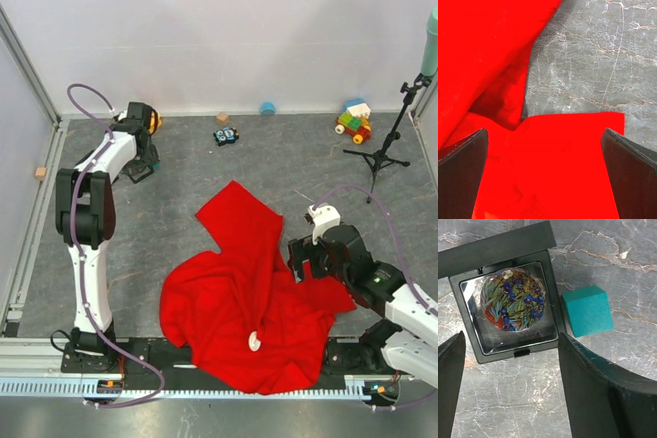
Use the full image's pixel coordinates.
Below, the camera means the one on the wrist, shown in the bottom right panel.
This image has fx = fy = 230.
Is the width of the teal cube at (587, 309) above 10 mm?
Yep
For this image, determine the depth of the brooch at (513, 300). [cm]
Around 15.2 cm
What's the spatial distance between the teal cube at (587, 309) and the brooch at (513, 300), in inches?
Around 1.9 in
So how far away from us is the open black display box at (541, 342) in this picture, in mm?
Around 170 mm
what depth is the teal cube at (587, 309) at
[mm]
Around 141 mm
